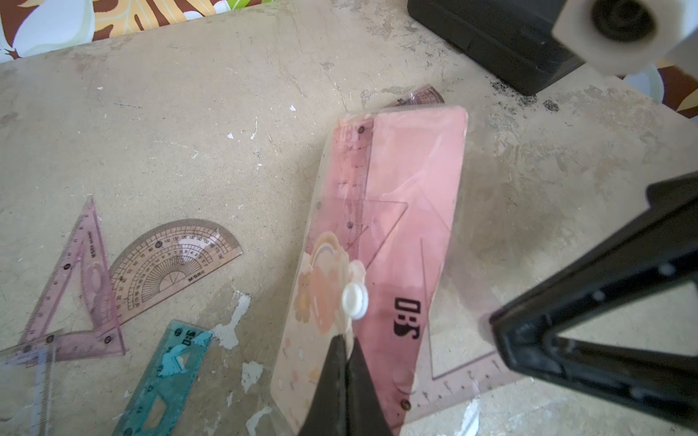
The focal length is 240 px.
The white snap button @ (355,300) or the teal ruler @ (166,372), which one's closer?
The white snap button.
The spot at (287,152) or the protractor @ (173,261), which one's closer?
The protractor @ (173,261).
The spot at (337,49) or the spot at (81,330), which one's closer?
The spot at (81,330).
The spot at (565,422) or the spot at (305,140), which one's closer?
The spot at (565,422).
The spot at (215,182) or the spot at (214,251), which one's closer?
The spot at (214,251).
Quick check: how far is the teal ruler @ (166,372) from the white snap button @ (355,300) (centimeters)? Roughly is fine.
~15 cm.
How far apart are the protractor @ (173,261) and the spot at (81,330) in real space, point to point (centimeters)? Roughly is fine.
~6 cm.
